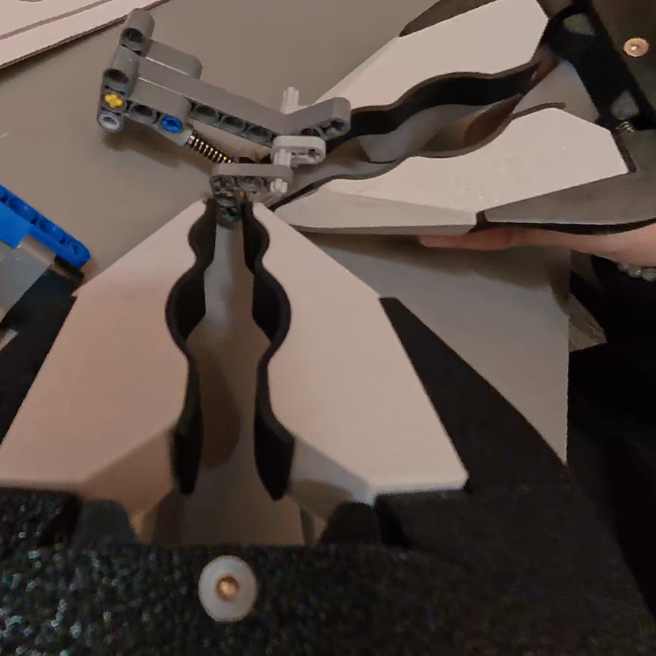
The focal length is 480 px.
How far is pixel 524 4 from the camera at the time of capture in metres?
0.150

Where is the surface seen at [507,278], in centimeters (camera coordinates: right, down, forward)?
(8.2, -2.8, 25.5)

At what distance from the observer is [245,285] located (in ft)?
0.512

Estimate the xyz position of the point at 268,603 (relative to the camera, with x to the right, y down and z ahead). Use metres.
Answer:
(-0.007, 0.027, 0.054)

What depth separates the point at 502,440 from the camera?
0.260 ft

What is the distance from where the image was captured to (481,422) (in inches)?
3.20

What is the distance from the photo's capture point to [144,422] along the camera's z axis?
70 mm

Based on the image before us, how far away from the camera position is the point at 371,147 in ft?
0.627

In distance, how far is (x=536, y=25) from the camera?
0.150 meters

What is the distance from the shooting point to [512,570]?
0.214 ft

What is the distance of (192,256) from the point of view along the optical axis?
102mm

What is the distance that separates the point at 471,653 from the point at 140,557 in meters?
0.034

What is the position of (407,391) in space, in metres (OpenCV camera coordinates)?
(0.011, 0.009, 0.084)
